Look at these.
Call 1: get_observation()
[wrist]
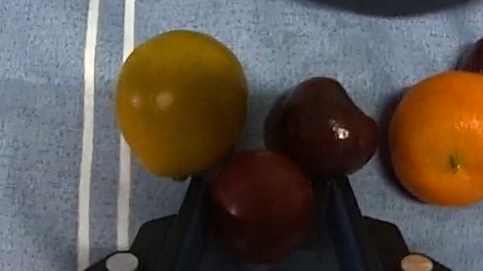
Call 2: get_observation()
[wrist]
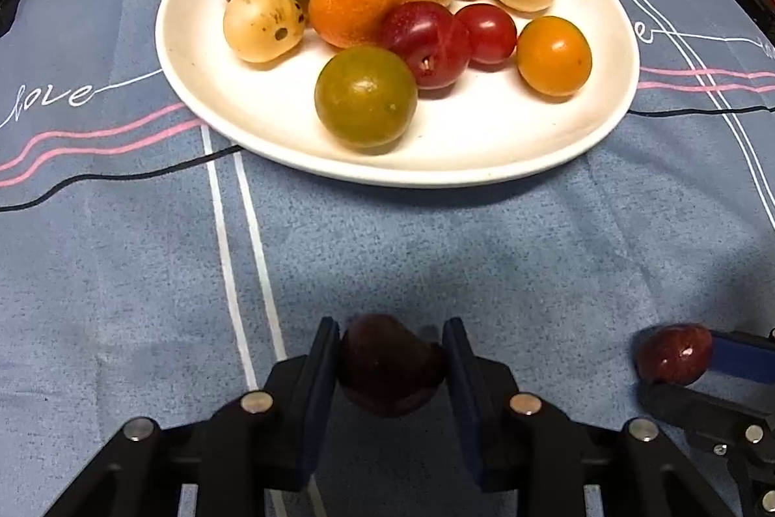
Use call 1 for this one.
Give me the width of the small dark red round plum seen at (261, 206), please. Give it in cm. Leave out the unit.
3.1
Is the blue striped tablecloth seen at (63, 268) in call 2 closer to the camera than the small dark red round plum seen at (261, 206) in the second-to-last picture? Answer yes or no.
no
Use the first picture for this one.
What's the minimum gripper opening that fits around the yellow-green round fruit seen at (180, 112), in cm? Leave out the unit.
3.6
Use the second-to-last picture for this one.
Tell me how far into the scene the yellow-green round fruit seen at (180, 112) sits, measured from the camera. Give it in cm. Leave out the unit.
10.3
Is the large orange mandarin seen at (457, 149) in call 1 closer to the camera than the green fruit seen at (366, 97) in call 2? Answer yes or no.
yes
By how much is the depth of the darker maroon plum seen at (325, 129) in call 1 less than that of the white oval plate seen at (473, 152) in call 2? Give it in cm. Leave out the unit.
4.2
